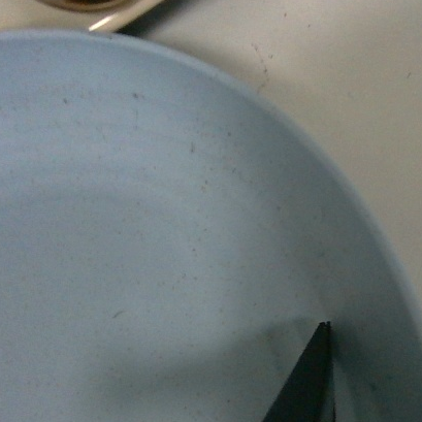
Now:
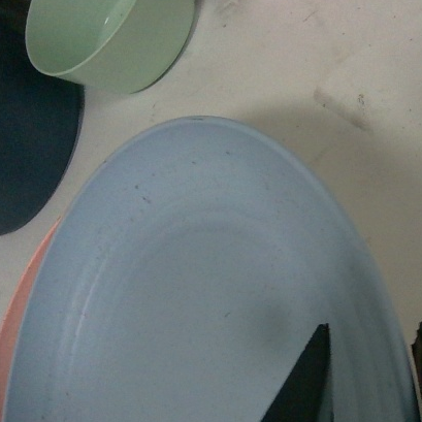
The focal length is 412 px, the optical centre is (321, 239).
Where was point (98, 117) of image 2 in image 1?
out of view
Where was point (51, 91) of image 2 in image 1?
out of view
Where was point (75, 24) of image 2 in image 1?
out of view
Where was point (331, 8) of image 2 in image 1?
out of view
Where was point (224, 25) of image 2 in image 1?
out of view
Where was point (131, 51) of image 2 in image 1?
out of view
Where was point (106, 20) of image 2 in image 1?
out of view
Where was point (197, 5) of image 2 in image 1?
out of view
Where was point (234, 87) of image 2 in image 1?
out of view
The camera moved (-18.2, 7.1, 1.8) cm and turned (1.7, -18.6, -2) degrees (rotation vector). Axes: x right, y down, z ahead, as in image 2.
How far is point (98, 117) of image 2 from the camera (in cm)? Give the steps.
Same point in image 1: out of view, so can't triangulate
Depth by eye ≈ 29.7 cm
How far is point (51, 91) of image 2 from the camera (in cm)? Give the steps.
Same point in image 1: out of view, so can't triangulate
Depth by eye ≈ 29.0 cm
